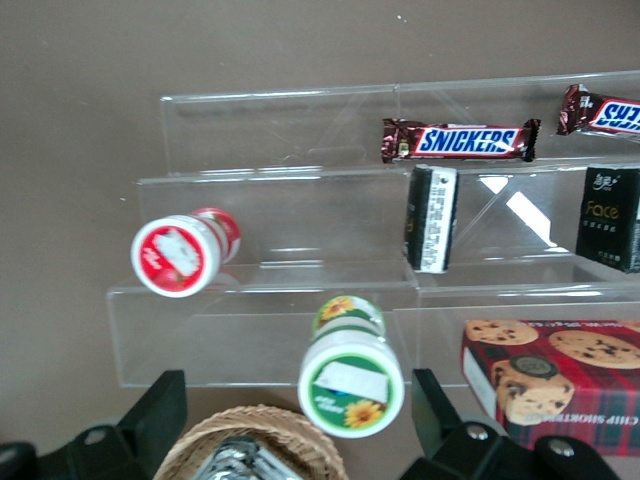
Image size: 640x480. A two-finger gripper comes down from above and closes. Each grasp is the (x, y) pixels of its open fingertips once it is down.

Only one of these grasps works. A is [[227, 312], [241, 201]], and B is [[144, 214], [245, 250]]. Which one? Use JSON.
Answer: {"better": "B", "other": "slips"}

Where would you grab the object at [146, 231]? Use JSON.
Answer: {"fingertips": [[164, 203], [215, 295]]}

